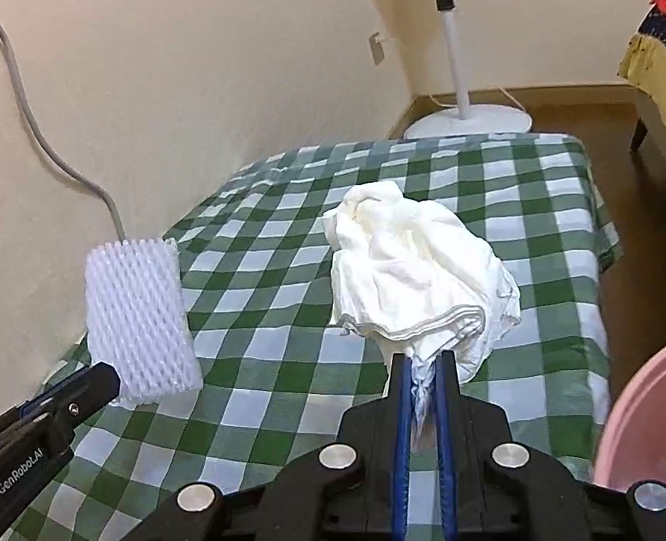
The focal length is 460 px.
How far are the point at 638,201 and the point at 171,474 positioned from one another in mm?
1052

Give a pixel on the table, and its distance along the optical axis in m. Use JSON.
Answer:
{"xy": [273, 403], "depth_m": 0.304}

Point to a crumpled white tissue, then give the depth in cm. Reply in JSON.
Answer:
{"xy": [415, 276], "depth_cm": 12.9}

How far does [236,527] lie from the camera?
0.070 m

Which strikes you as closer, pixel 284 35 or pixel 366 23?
pixel 284 35

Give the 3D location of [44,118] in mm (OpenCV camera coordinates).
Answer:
(-305, -148, 386)

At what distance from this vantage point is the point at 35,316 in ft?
1.280

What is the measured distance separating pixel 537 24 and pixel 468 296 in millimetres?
1462

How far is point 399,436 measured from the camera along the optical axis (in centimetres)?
9.0

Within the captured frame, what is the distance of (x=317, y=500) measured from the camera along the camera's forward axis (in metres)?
0.070

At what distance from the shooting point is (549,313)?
0.274 m

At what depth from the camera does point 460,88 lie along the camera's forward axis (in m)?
1.252

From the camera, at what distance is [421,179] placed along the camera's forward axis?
1.589ft

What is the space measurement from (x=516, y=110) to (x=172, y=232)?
1168mm

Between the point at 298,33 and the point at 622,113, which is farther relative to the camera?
the point at 622,113

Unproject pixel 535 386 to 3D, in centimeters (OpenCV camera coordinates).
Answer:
(11.3, 6.8, 23.7)

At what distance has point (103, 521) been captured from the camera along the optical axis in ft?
0.837

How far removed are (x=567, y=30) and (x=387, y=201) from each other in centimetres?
144.8
